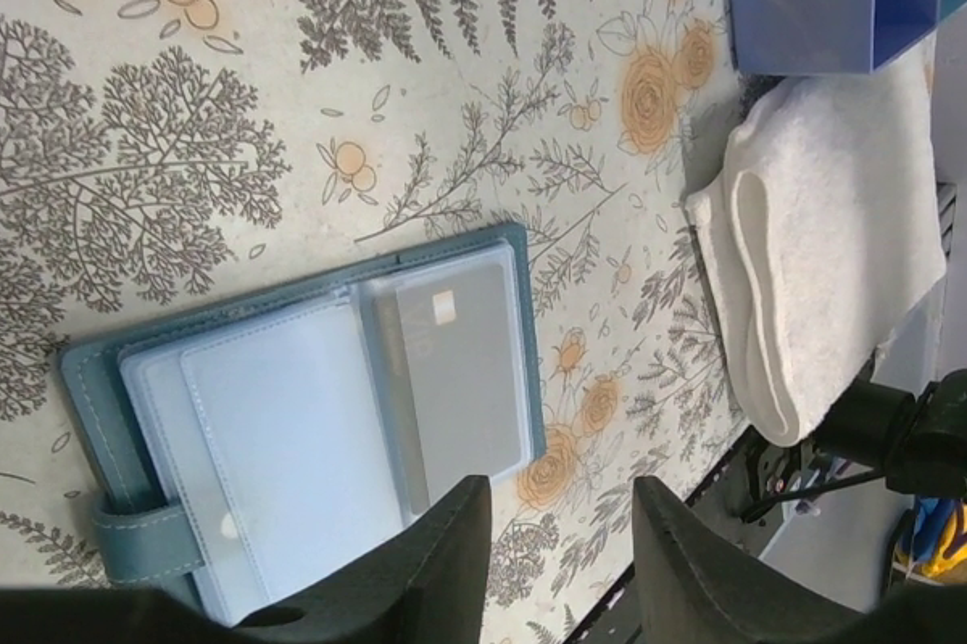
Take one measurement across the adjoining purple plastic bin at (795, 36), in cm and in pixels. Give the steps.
True size ≈ 8.8 cm
Opposite edges: (734, 37), (922, 37)
Size in the image = 922 − 734 = 188 px
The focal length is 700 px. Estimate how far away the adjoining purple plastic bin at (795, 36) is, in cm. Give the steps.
Depth = focal length × true size ÷ size in the image = 700 × 8.8 ÷ 188 = 32.8 cm
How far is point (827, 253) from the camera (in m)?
0.38
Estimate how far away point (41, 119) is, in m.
0.16
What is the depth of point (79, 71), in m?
0.16
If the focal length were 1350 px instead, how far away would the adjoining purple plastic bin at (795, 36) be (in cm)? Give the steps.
Depth = focal length × true size ÷ size in the image = 1350 × 8.8 ÷ 188 = 63.2 cm
